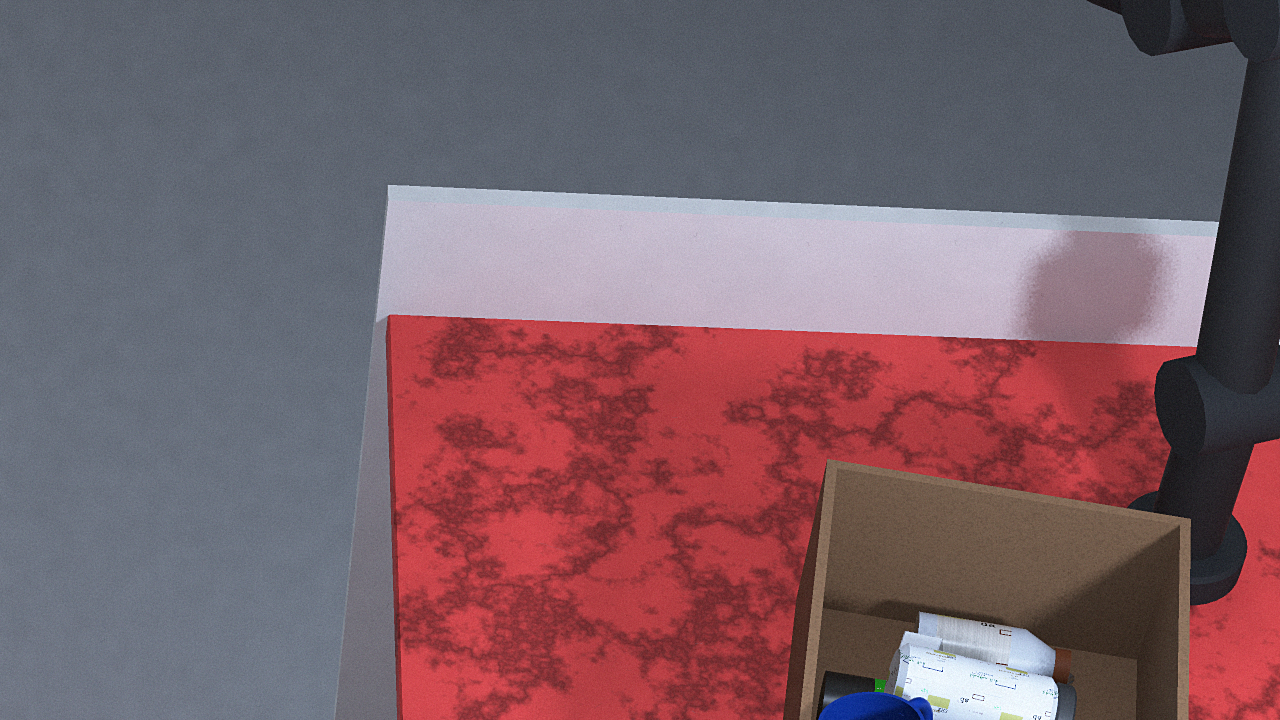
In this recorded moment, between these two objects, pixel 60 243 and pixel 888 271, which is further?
pixel 60 243

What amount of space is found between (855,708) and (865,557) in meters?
0.270

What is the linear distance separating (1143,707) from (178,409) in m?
1.586

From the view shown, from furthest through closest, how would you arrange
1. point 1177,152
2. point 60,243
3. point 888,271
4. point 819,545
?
point 1177,152 > point 60,243 > point 888,271 > point 819,545

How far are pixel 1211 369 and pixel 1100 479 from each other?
270 mm

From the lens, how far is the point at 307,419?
4.485 metres

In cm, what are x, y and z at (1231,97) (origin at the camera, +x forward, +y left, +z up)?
(510.5, -77.2, 34.2)

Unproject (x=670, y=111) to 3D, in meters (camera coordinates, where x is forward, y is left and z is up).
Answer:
(4.949, -0.039, 0.314)

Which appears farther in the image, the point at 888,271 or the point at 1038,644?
the point at 888,271

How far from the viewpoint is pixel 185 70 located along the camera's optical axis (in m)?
4.892

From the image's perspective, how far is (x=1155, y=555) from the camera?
3206 millimetres

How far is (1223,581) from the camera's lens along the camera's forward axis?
3.338 m

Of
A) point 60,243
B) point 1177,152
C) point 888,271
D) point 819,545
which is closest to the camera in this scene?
point 819,545

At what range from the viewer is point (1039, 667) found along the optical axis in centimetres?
322.0

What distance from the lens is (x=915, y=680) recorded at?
3.044 meters

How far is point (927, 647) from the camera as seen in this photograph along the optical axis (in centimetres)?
315.3

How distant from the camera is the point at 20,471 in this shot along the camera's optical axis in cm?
437.3

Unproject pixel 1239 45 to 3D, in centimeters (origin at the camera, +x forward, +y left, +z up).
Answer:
(303.4, -46.5, 24.4)

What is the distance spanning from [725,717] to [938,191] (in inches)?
70.95

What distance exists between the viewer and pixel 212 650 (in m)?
4.220

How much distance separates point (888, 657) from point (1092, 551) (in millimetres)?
195

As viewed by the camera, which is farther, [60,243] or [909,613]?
[60,243]

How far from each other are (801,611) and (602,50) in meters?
1.931
